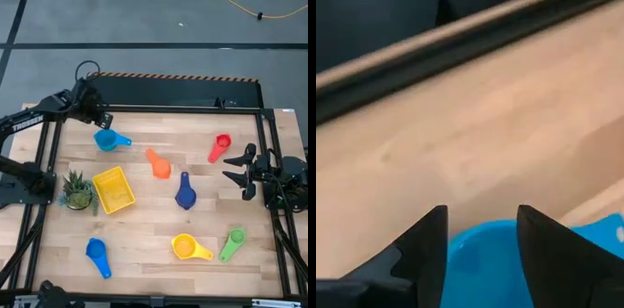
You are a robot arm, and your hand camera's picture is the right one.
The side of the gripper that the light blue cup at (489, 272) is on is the right.
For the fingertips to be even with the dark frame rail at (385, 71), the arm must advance 13.3 centimetres.
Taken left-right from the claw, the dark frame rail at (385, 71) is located 6.0 centimetres to the left.
